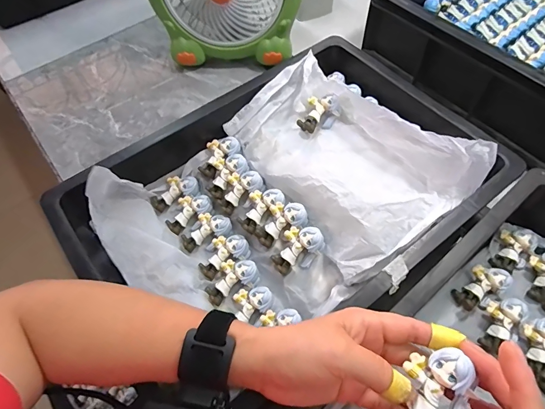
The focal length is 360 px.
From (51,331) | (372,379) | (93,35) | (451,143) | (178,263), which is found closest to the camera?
(372,379)

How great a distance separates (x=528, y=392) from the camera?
7.64 inches

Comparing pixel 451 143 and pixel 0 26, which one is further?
pixel 0 26

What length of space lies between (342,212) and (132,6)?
0.82 meters

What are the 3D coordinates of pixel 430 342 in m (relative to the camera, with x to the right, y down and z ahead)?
(0.112, 0.098, 0.252)

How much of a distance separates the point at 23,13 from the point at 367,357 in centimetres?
112.7

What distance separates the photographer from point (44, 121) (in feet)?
2.06

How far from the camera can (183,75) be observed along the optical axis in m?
0.64

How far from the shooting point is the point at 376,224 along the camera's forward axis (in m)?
0.36

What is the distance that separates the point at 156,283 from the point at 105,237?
0.08m

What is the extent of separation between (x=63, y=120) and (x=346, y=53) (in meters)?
0.48

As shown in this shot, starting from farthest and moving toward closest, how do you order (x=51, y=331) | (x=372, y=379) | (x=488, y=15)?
1. (x=488, y=15)
2. (x=51, y=331)
3. (x=372, y=379)

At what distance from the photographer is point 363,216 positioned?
1.189 feet

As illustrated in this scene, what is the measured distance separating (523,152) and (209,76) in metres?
0.51

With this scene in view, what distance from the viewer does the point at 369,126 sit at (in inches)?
16.52

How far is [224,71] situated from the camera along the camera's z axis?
0.64m

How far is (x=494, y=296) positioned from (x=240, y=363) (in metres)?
0.31

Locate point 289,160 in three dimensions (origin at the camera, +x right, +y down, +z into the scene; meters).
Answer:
(0.021, -0.054, 0.437)

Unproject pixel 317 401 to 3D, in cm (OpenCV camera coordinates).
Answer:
(3.3, 14.4, 25.9)

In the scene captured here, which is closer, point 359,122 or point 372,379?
point 372,379

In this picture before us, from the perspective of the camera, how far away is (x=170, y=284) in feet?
1.27

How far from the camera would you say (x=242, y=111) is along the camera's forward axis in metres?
0.47

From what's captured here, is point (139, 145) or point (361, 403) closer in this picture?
point (361, 403)
